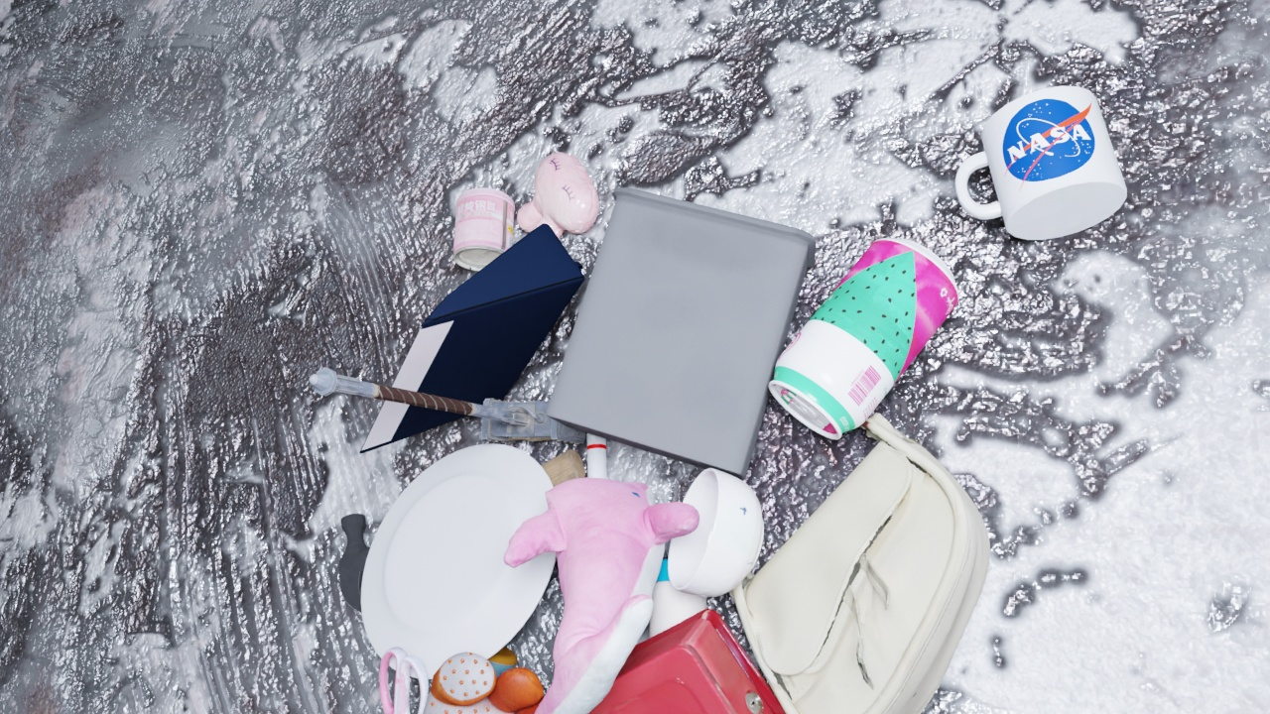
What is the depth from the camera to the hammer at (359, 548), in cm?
95.7
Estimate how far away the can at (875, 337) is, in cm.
76.8
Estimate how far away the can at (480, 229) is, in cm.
104.1
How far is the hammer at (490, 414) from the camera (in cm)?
81.9
